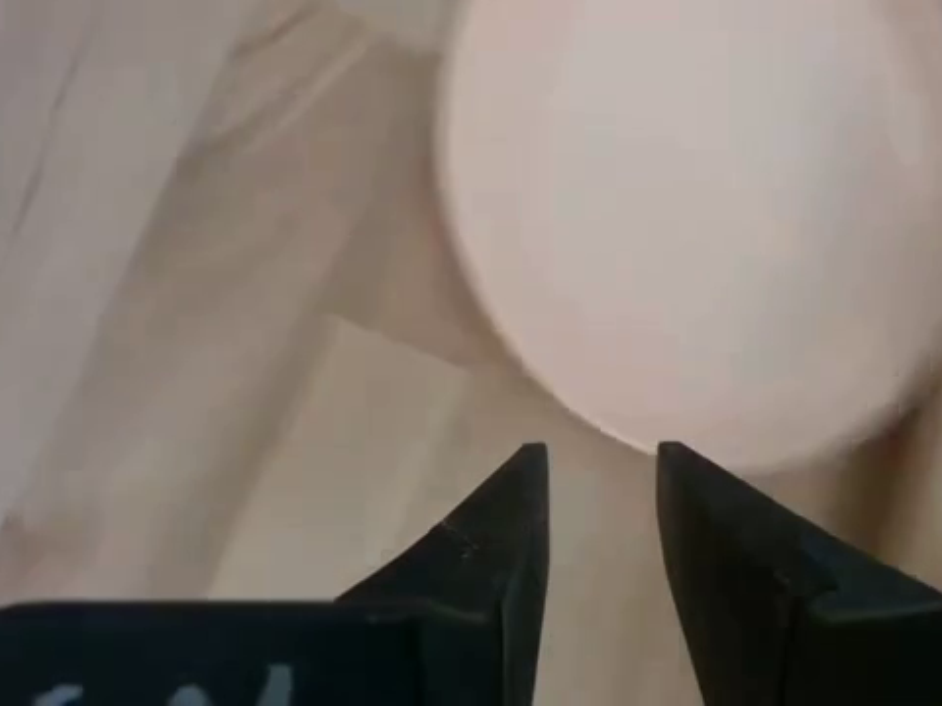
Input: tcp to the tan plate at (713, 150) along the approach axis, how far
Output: 11.4 cm in the pointing direction.
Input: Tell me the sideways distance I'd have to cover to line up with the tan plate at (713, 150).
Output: Approximately 4.1 cm right.
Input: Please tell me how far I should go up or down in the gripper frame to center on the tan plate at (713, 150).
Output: Move 4.7 cm up.
